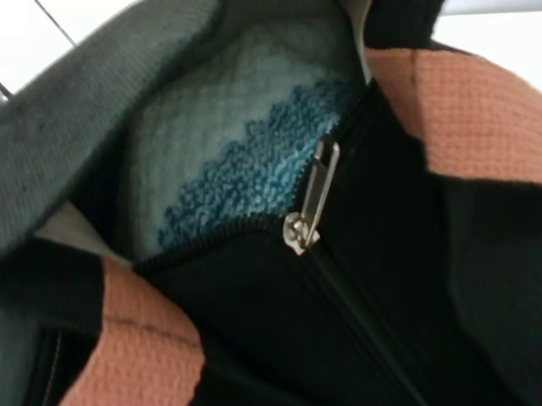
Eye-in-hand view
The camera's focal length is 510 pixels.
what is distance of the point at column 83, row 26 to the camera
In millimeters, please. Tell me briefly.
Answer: 696 mm or so.
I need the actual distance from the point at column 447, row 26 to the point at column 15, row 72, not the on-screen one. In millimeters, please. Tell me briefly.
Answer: Best guess: 564 mm.
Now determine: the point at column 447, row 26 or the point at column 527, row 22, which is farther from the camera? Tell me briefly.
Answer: The point at column 447, row 26 is more distant.
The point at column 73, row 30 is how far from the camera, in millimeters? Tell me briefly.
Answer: The depth is 692 mm.
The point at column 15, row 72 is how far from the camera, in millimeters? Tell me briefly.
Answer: I'd say 681 mm.
